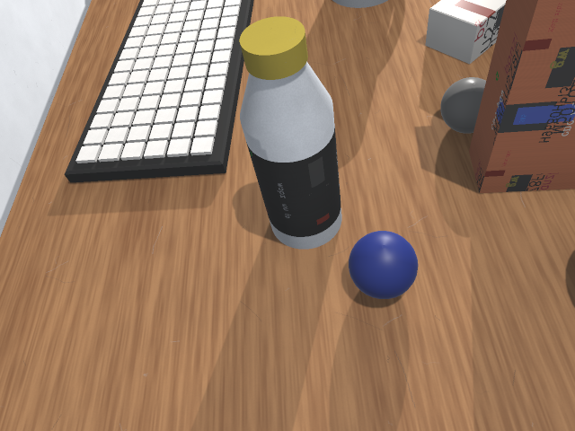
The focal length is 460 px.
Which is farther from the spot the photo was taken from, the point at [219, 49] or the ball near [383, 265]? The point at [219, 49]
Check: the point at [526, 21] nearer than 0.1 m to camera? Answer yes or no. No
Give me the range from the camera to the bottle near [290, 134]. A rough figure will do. Roughly 0.23 m
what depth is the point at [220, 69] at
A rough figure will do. Roughly 0.41 m
